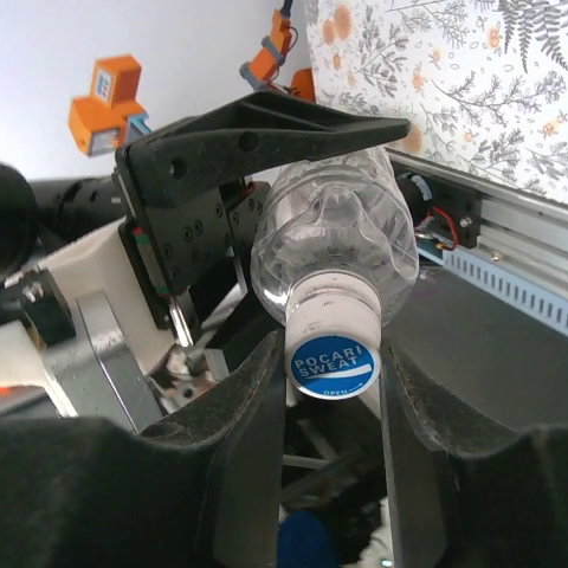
Measured at the fingertips, my distance to the white bottle cap is 0.021 m.
